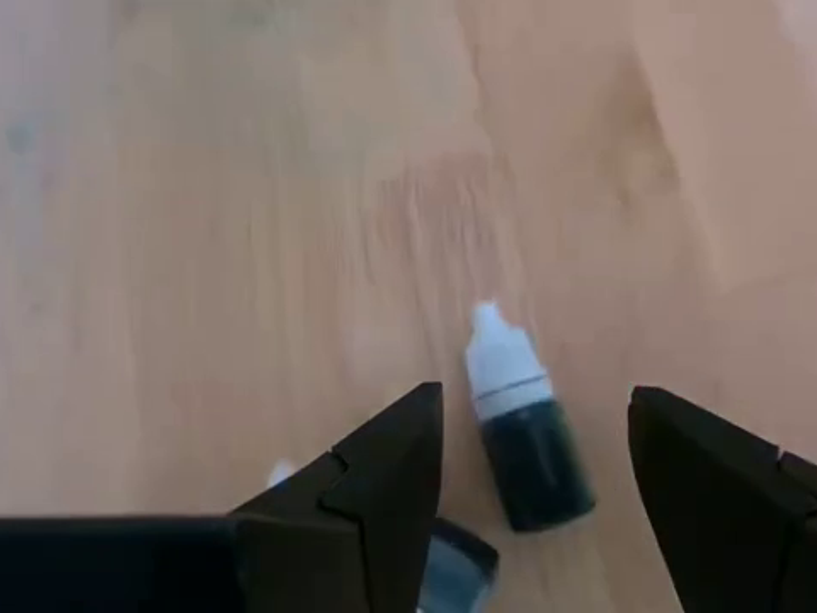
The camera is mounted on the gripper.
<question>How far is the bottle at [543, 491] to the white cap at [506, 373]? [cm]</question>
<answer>2.5 cm</answer>
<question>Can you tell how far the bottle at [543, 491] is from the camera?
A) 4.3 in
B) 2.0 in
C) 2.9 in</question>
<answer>A</answer>
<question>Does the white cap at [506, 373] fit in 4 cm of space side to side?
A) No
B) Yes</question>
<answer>B</answer>
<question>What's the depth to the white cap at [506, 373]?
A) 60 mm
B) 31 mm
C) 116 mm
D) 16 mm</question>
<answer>C</answer>
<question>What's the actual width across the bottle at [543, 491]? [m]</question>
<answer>0.016 m</answer>
